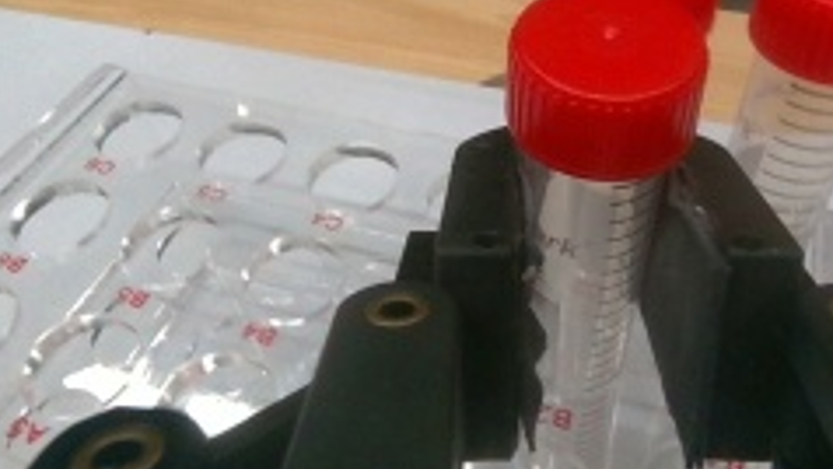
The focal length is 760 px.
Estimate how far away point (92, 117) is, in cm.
15.8
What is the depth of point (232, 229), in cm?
13.8
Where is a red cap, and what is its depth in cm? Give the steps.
Position in the image: (607, 68)
Edges: (509, 85), (701, 85)
Span in the image = 701 - 509 = 192 px
Physical span: about 1.7 cm
Depth = focal length * physical span / span in the image = 760 * 1.7 / 192 = 6.7 cm
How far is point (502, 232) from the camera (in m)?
0.07
